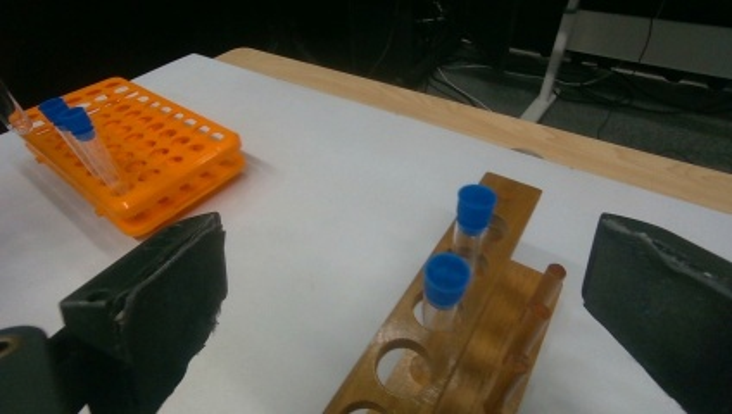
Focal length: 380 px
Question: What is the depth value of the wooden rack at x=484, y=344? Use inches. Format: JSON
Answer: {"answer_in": 8.9}

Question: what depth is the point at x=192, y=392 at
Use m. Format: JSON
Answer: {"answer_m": 0.229}

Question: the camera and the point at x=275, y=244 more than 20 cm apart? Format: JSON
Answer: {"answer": true}

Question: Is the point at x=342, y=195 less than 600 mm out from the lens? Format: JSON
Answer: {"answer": true}

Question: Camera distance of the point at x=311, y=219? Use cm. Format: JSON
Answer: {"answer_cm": 33.2}

